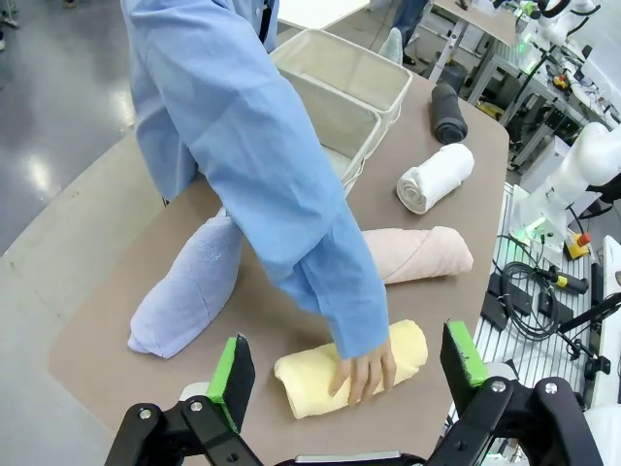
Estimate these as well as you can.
If you stretched a string from point 438,192 straight to point 573,287, how long would it be? In millimetres, please.

Around 633 mm.

Estimate the real-world distance between point 181,36 and point 304,131. In millimetres, please.

Around 164 mm.

Depth to point 304,131, please. In millimetres, please.

Looks like 331 mm.

